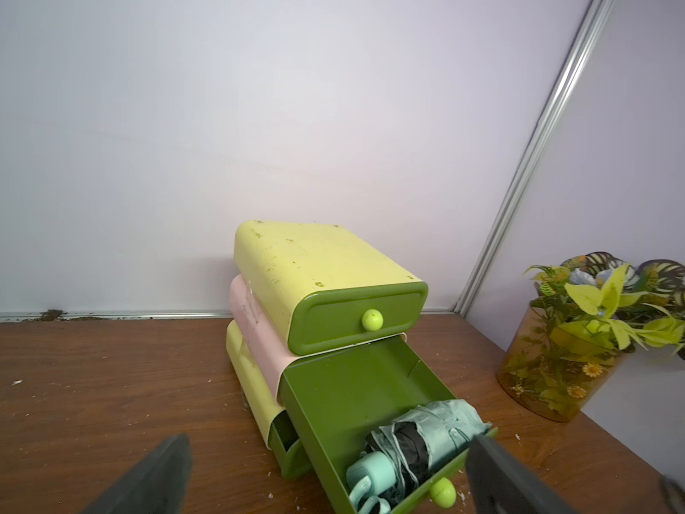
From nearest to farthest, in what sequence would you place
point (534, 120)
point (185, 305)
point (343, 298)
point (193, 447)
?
point (343, 298) → point (193, 447) → point (185, 305) → point (534, 120)

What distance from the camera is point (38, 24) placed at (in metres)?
0.361

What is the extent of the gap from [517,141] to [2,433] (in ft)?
3.381

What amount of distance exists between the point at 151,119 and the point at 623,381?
0.936 m

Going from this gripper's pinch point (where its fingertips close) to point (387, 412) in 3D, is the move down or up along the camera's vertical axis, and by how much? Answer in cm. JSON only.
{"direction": "down", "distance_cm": 11.8}

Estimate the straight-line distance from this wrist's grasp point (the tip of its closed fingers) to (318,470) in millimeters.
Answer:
198

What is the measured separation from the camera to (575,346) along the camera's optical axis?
0.511 meters

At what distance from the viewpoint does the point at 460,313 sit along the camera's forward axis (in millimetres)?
912

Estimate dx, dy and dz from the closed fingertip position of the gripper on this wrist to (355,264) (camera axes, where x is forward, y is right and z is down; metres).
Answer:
(0.255, 0.021, -0.047)

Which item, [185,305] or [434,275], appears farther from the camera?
[434,275]

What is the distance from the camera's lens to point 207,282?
58.2 centimetres

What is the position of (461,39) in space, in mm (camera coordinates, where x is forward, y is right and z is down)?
(600, 224, -388)

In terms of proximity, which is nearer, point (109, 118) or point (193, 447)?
point (193, 447)

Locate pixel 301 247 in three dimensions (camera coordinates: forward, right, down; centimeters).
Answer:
(34.6, -5.1, -0.9)

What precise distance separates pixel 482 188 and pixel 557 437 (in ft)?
1.719

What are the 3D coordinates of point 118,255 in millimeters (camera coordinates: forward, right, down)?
(494, -408, -3)

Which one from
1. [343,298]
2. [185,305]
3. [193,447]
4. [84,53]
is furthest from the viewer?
[185,305]

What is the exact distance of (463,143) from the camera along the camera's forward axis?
0.701 meters

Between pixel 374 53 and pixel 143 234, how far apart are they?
1.689ft

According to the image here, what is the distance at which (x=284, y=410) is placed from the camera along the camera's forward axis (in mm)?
320

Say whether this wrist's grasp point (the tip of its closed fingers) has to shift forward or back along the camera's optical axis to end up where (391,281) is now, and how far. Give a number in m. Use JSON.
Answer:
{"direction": "forward", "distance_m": 0.241}

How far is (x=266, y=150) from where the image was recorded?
1.745 feet

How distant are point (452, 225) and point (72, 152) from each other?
0.792m

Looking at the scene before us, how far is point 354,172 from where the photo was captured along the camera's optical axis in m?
0.620

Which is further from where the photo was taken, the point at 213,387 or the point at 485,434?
the point at 213,387

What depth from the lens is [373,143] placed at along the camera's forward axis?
2.005ft

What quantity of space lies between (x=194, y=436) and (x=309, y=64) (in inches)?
21.88
